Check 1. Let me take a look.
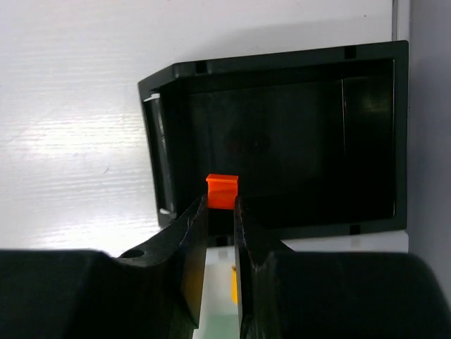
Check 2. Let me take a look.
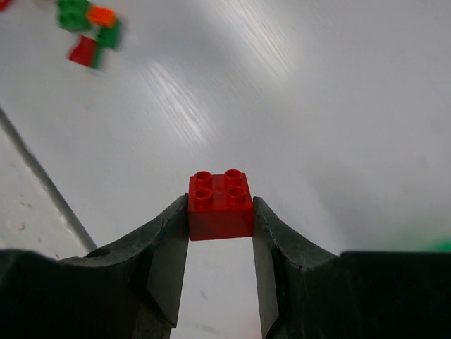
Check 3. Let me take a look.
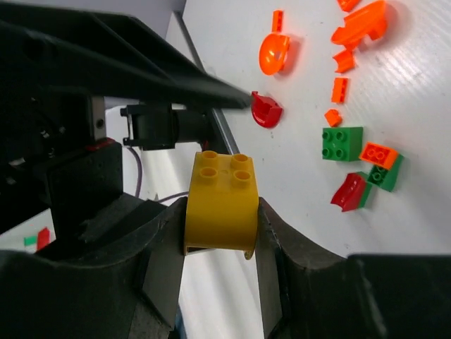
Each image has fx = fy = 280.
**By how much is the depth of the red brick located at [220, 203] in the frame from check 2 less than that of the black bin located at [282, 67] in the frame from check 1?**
3.8 centimetres

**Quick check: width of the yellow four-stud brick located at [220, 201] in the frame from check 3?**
Roughly 3.2 centimetres

